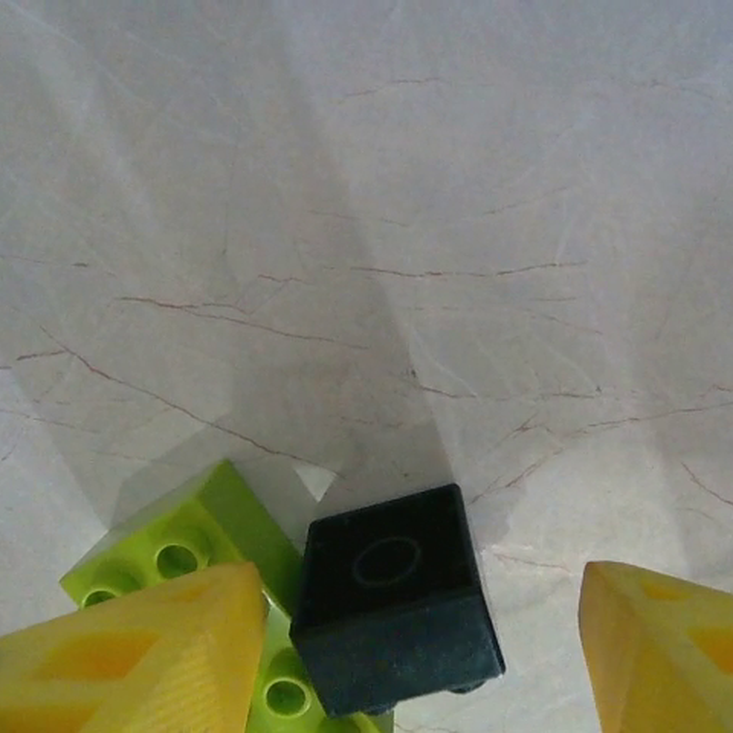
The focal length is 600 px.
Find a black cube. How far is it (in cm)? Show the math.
Location: (394, 611)
Opposite edges: (290, 630), (480, 582)
Size in the image = sqrt((480 - 290)^2 + (630 - 582)^2) = 196 px
Real size: about 3.1 cm
Depth = focal length * real size / size in the image = 600 * 3.1 / 196 = 9.5 cm
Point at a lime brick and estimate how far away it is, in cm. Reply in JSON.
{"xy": [165, 553], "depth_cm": 10.4}
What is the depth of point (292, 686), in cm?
11.0
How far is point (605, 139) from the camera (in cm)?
11.0
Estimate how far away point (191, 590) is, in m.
0.080
